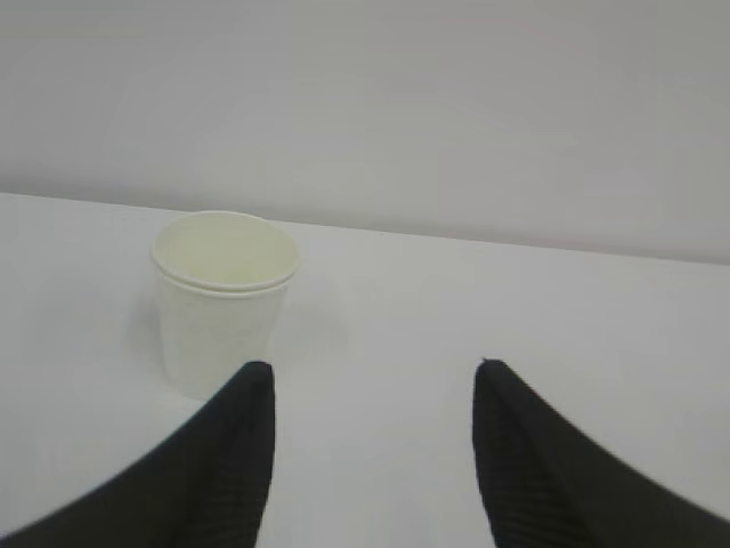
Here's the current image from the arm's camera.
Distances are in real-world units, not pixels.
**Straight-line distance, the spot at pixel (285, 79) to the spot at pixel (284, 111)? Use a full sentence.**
A string stretched from the spot at pixel (285, 79) to the spot at pixel (284, 111) would measure 3 cm.

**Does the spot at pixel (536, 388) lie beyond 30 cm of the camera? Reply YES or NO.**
YES

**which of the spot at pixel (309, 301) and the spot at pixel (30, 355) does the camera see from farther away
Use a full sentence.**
For the spot at pixel (309, 301) versus the spot at pixel (30, 355), the deeper object is the spot at pixel (309, 301).

